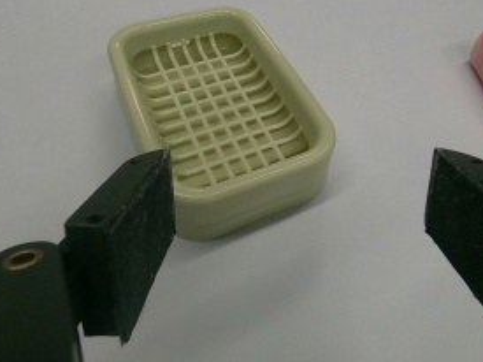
Query: Can you estimate how wide the soap dish actually is (inches)?
Result: Approximately 3.3 inches.
Query: distance camera the soap dish
Give it in inches.
Result: Approximately 8.1 inches.
